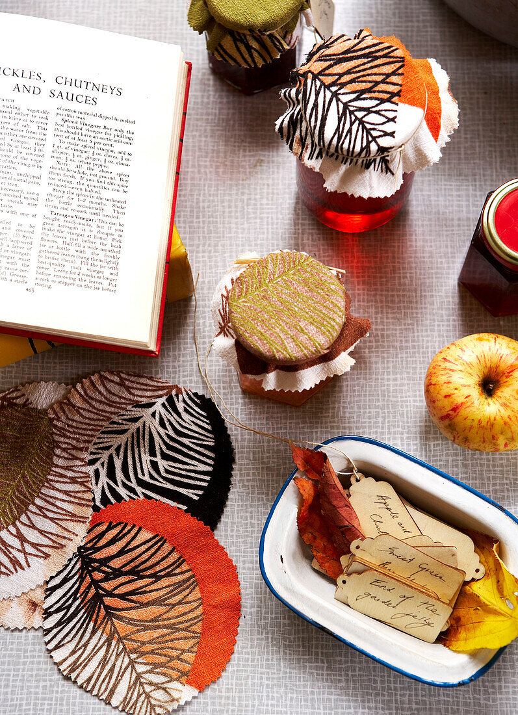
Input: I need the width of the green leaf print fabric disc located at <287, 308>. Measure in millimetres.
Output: About 70 millimetres across.
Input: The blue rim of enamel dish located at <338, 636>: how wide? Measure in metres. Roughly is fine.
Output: Around 0.17 metres, I'd say.
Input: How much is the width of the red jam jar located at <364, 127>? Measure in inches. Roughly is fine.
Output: 4 inches or so.
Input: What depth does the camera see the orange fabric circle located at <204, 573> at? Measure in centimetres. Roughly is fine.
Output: The orange fabric circle located at <204, 573> sits about 67 centimetres away.
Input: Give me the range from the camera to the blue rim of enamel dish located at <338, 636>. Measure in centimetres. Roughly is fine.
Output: 60 centimetres, roughly.
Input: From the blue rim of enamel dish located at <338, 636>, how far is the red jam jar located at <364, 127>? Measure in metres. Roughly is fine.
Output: Roughly 0.31 metres in a straight line.
